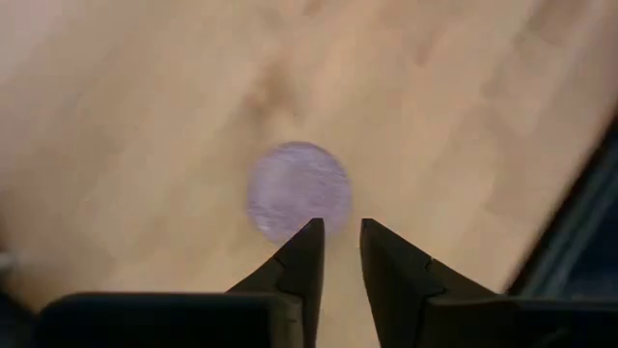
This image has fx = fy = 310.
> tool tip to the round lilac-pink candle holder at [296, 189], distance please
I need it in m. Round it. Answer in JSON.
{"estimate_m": 0.08}
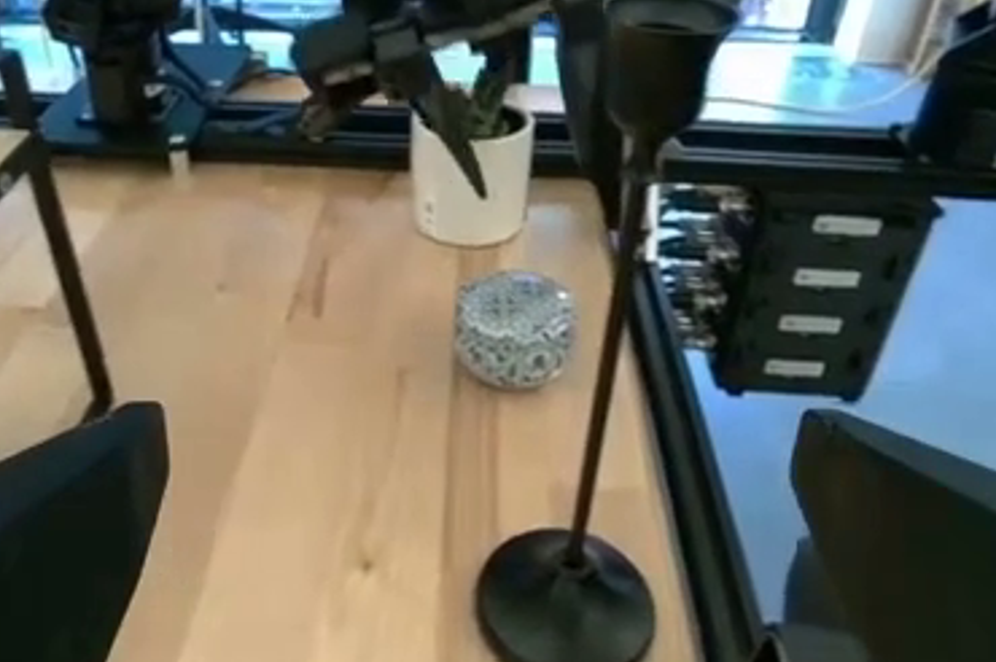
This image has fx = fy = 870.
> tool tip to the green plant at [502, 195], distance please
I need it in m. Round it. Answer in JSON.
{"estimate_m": 0.45}
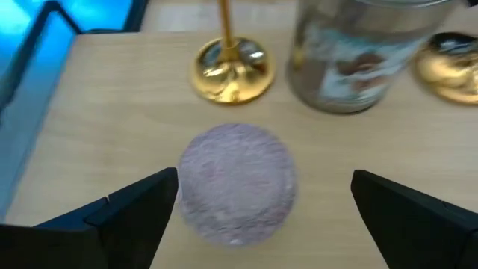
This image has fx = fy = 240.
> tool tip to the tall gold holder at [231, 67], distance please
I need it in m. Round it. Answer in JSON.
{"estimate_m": 0.10}
